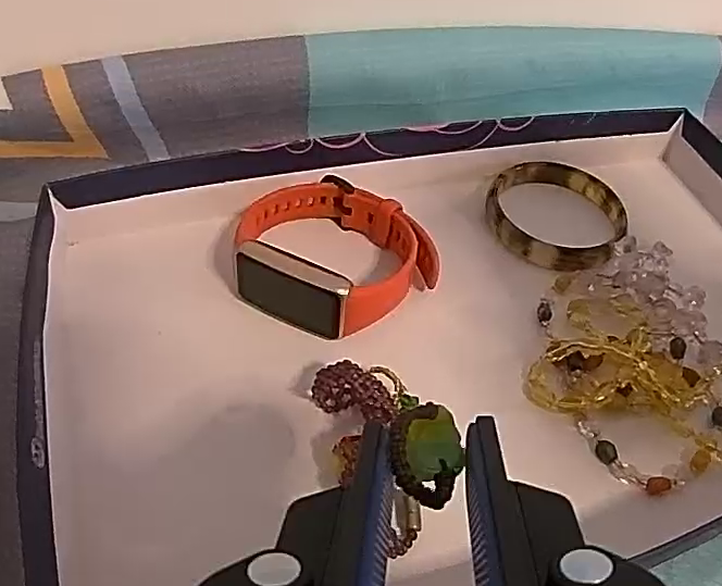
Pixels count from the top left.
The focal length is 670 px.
From the viewpoint of this photo, the point at <45, 110> is 270 mm away.
As far as I can tell, the point at <533, 334> is 232 mm from the camera.
In this image, the depth of the point at <443, 89> is roughly 315 mm.
Comparing how far the point at <191, 42> and the point at <514, 400> are from the camera, the nearer is the point at <514, 400>.
Measured in 3D, the distance from the point at <248, 400> to the point at <443, 89> is 187 mm.
Relative to the camera, the point at <527, 124> sits at a depth of 279 mm.
The Euclidean distance from the point at <514, 400> to the point at <533, 334> measures 30 mm.
The point at <248, 400> lies at roughly 209 mm from the camera.
